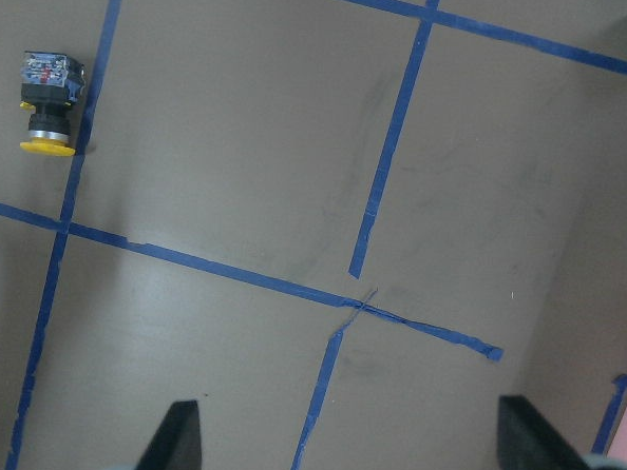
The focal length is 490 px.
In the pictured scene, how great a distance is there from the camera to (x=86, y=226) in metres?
0.403

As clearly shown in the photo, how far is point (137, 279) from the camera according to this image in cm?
40.6

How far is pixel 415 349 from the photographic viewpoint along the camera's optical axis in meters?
0.406

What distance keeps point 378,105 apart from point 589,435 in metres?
0.324

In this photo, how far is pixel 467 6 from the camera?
0.379 metres

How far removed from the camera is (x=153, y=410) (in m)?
0.417

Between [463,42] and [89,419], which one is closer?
[463,42]

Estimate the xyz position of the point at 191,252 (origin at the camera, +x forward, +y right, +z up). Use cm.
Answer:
(40.3, -10.0, -1.4)

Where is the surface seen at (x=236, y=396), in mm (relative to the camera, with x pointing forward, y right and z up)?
(414, -65, -137)

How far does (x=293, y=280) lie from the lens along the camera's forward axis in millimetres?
403

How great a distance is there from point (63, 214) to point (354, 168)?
0.795 ft

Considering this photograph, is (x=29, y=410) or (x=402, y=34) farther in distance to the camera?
(x=29, y=410)

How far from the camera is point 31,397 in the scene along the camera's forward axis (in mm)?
419

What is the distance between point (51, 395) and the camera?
41.9cm

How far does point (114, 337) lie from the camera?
412 millimetres

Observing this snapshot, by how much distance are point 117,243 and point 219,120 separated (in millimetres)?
132

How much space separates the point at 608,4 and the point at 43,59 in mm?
431

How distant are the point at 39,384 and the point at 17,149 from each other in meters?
0.200

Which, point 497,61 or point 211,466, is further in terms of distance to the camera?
point 211,466

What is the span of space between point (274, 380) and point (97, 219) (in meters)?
0.199

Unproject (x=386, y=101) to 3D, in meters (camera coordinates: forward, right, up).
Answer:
(0.387, 0.058, 0.105)
